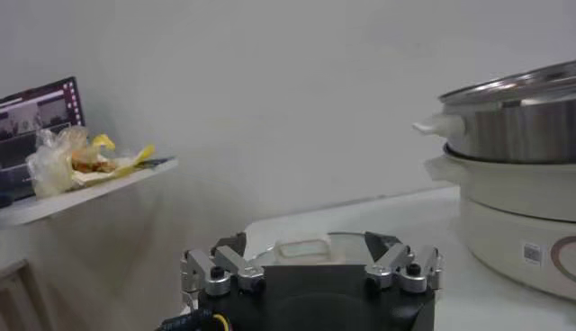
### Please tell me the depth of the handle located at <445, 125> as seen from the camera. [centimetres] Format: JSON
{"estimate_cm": 35.0}

